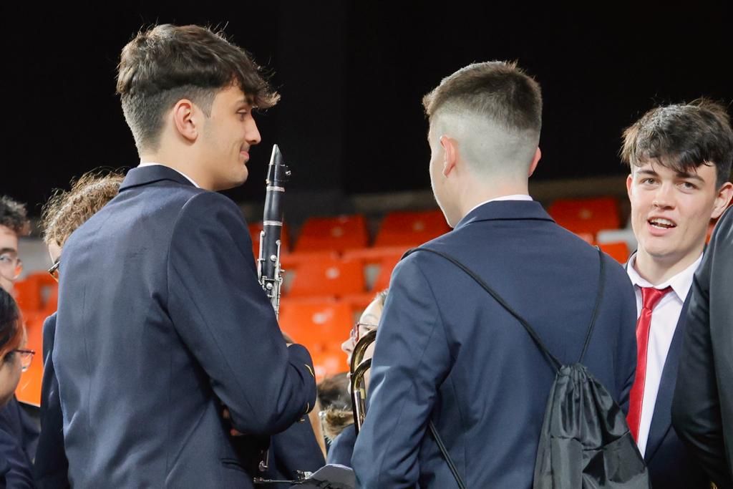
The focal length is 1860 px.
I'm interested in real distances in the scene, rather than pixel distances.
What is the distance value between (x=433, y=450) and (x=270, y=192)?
1.30 m

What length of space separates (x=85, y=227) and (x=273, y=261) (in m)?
0.67

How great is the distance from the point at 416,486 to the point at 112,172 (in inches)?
106

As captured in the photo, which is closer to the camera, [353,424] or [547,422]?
[547,422]

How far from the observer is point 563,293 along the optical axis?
4.02 m

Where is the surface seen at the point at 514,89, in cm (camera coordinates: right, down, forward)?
(34, -36, 429)

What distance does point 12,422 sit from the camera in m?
5.81

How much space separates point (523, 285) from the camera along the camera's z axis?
156 inches

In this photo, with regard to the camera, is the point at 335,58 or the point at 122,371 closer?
the point at 122,371

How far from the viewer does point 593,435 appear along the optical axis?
3.83 meters

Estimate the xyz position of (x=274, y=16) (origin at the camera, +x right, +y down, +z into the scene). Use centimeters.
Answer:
(-90, -223, 1827)

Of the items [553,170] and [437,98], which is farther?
[553,170]

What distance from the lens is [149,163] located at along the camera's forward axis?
4445 mm

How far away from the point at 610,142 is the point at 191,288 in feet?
39.0

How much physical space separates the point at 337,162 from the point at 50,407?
514 inches

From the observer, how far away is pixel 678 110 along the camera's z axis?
5902 millimetres

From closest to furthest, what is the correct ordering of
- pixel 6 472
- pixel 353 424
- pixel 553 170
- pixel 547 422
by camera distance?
pixel 547 422
pixel 6 472
pixel 353 424
pixel 553 170

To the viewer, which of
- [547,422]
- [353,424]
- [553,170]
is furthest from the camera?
[553,170]

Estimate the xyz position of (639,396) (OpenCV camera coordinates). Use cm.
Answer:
(78, 44, 534)

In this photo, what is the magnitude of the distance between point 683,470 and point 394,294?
4.52ft

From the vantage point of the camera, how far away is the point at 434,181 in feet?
14.3

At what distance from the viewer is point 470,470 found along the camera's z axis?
389cm

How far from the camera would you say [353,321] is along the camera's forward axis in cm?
1390
